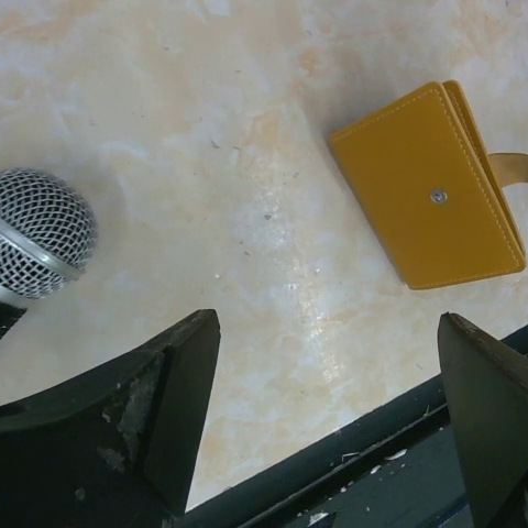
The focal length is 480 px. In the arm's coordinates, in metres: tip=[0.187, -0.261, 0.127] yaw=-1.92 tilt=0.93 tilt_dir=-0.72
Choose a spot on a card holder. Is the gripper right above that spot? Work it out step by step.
Card holder: at (418, 167)
Where the gripper would land: (229, 295)
Offset right in the image: about 0.080 m
Offset up in the image: about 0.065 m
Image right, in the arm's axes = (cos(yaw), sin(yaw)) = (cos(-1.92), sin(-1.92)) = (-0.342, -0.940)
Image up, in the arm's axes = (-sin(yaw), cos(yaw)) = (0.940, -0.342)
Move = offset right * image right + offset up * image up = 0.080 * (-0.342, -0.940) + 0.065 * (0.940, -0.342) = (0.034, -0.097) m
Target = tip + move = (0.187, -0.261) + (0.034, -0.097) = (0.221, -0.358) m
Distance to move = sqrt(0.034^2 + (-0.097)^2) = 0.103 m
Lined up (within 0.02 m)? 0.103 >= 0.02, so no
